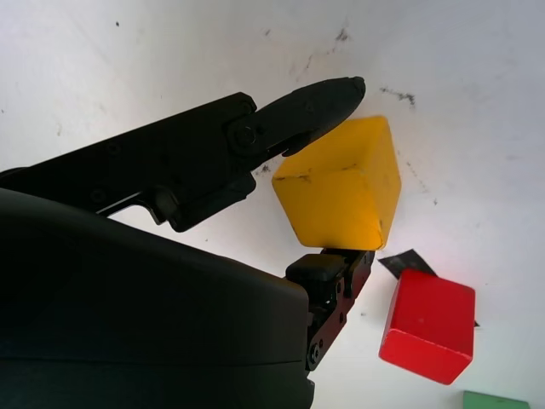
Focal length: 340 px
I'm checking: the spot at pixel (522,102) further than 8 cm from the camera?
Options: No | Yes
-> Yes
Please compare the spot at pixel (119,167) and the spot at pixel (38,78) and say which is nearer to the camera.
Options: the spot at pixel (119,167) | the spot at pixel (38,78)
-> the spot at pixel (119,167)
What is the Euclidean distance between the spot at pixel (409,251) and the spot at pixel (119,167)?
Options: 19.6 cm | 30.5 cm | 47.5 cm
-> 19.6 cm
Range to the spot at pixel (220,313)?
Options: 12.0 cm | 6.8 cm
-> 6.8 cm
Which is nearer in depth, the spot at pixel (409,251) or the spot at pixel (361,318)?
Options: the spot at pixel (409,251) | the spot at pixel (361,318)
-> the spot at pixel (409,251)
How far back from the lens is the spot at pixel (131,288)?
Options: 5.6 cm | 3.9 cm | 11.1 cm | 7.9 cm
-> 5.6 cm
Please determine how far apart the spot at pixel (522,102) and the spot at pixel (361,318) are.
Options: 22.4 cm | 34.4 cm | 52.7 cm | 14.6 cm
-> 22.4 cm
